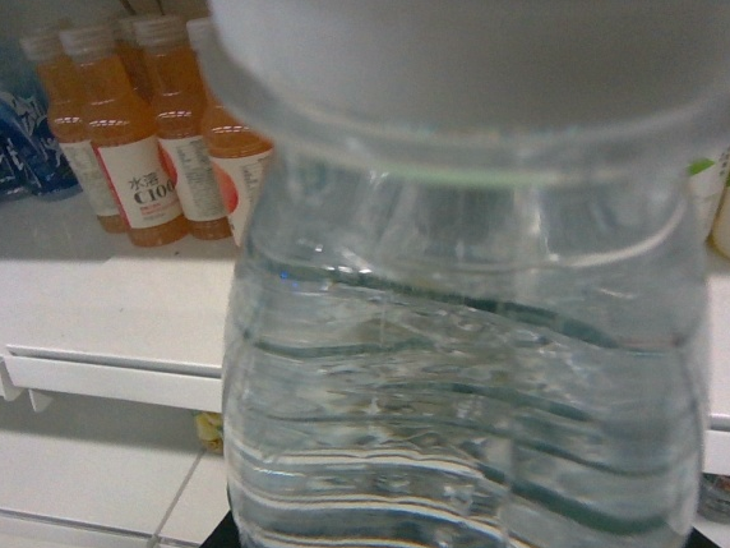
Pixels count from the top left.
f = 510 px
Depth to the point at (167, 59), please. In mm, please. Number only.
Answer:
434
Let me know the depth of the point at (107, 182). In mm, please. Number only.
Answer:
484
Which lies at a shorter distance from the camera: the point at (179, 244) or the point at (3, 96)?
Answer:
point at (179, 244)
